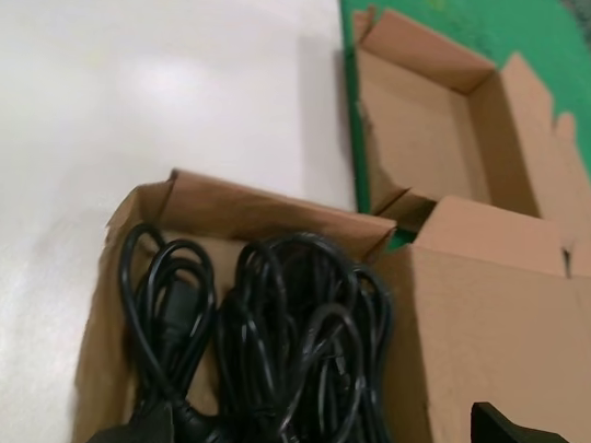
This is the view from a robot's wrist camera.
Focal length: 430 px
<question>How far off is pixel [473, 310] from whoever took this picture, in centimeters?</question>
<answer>33.6 cm.</answer>
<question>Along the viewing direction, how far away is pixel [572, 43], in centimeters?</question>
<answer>85.6 cm.</answer>
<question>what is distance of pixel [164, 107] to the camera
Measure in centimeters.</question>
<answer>36.3 cm.</answer>
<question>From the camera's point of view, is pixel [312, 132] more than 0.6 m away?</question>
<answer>No.</answer>
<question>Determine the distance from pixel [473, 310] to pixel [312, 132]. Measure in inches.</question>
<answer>8.6 in.</answer>
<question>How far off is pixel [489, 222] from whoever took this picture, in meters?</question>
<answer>0.369 m.</answer>
